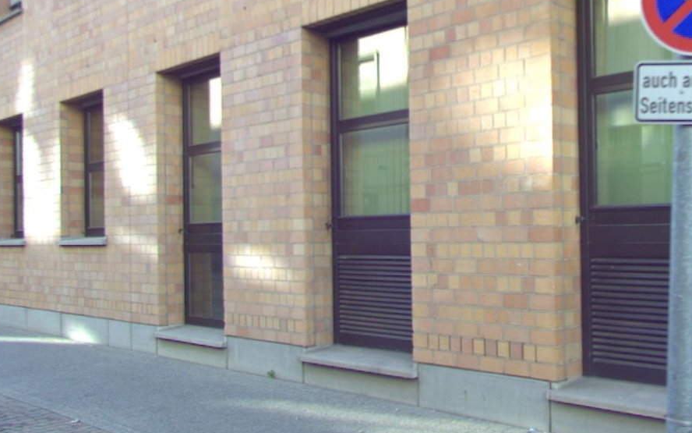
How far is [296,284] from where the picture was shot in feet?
26.0

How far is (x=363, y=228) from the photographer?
25.4ft

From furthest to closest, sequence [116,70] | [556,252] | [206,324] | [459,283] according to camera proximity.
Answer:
[116,70] → [206,324] → [459,283] → [556,252]

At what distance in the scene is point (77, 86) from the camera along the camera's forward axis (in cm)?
1188

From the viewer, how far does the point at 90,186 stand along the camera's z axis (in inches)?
496

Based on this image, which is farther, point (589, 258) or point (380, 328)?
point (380, 328)

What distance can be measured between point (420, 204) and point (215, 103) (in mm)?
4227

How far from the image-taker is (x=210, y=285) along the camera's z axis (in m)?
10.5

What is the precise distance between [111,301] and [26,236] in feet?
10.4

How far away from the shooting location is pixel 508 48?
5.93 metres

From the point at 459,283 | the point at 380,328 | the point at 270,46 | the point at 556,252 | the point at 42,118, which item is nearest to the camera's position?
the point at 556,252

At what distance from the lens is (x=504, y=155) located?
592cm

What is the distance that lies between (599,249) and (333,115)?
3324 mm

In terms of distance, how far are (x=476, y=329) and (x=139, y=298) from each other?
5.68 metres

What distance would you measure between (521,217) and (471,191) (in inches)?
21.1

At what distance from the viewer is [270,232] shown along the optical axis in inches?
325

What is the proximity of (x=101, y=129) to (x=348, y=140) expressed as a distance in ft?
14.5

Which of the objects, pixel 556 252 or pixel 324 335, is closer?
pixel 556 252

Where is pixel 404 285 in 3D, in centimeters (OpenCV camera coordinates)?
(56, 63, 729)

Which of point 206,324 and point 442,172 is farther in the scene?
point 206,324

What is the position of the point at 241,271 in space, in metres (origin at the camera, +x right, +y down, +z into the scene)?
(-1.11, 0.57, 8.61)

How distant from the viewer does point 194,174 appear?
34.4 ft

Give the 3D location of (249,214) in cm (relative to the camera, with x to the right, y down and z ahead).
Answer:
(-101, -2, 856)
